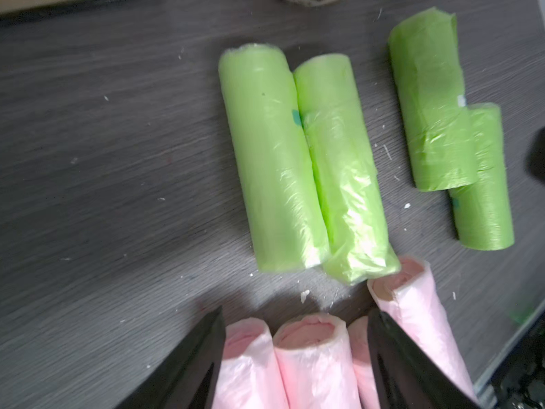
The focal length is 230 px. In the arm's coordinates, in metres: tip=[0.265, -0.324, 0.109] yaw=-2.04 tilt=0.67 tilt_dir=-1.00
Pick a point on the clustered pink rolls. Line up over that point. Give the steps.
Clustered pink rolls: at (310, 361)
Where the gripper would land: (250, 278)
Error right in the picture ≈ 0.031 m
Error up in the picture ≈ -0.044 m
Picture right, in the arm's axes = (cos(yaw), sin(yaw)) = (cos(-2.04), sin(-2.04)) = (-0.452, -0.892)
Picture up, in the arm's axes = (-sin(yaw), cos(yaw)) = (0.892, -0.452)
Move = error right × picture right + error up × picture up = 0.031 × (-0.452, -0.892) + (-0.044) × (0.892, -0.452) = (-0.053, -0.008) m
New position = tip + move = (0.265, -0.324) + (-0.053, -0.008) = (0.212, -0.332) m
Length of the move = √((-0.053)² + (-0.008)²) = 0.054 m
Lined up already (within 0.02 m)? 0.054 ≥ 0.02, so no
